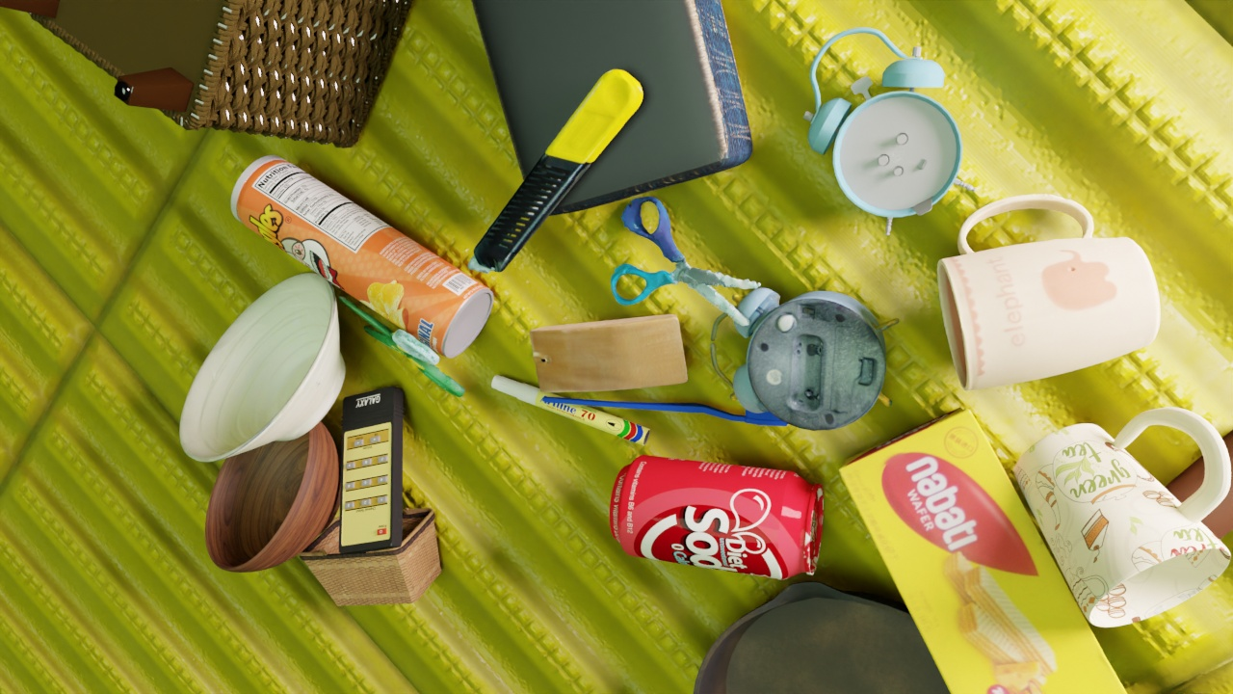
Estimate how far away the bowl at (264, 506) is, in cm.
76.9
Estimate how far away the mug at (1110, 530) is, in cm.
50.7
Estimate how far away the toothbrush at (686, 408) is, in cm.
65.4
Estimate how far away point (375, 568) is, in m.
0.744
